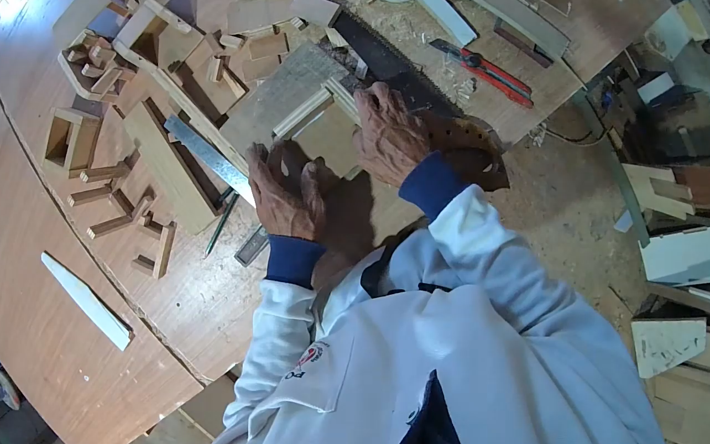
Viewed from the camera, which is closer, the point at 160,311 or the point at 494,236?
the point at 494,236

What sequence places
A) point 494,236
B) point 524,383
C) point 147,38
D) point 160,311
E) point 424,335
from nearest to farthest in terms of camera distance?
point 524,383
point 424,335
point 494,236
point 147,38
point 160,311

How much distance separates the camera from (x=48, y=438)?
1.120 m

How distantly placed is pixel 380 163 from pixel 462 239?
0.120 meters

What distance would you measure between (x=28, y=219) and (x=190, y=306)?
1.635 ft

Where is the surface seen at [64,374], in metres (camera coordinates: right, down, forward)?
(-0.765, 0.377, 0.585)

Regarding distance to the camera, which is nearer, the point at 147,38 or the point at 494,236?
the point at 494,236

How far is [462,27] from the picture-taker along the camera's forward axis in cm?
42.3

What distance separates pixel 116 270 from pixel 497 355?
64.7 centimetres

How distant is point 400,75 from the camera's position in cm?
45.5

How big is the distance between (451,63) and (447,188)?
0.232 metres

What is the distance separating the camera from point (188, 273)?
0.526 meters

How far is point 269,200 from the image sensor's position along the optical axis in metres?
0.386

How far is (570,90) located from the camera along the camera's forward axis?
1.481 feet

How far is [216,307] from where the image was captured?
53.3 cm

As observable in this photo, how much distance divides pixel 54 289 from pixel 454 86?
35.47 inches

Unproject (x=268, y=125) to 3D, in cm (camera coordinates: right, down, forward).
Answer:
(-11.4, -13.4, 44.2)

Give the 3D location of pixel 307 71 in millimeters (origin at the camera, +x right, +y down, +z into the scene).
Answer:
(-58, -208, 429)

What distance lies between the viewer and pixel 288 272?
398 mm

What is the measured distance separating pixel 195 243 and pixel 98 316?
0.313 meters

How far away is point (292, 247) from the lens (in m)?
0.398

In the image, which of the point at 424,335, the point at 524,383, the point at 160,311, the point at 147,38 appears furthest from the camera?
the point at 160,311
